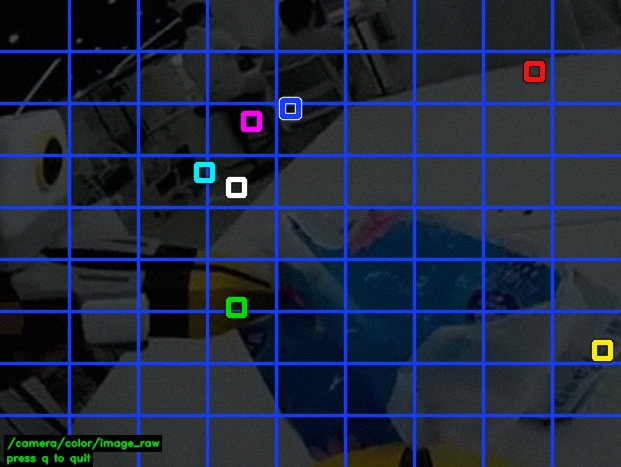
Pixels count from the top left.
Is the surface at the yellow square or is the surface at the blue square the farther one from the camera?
the surface at the blue square

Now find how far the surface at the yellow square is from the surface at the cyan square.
15.4 feet

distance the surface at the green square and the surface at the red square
2.7 feet

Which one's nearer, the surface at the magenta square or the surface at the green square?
the surface at the green square

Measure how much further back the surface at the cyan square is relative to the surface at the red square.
12.8 feet

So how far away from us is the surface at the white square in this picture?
12.3 feet

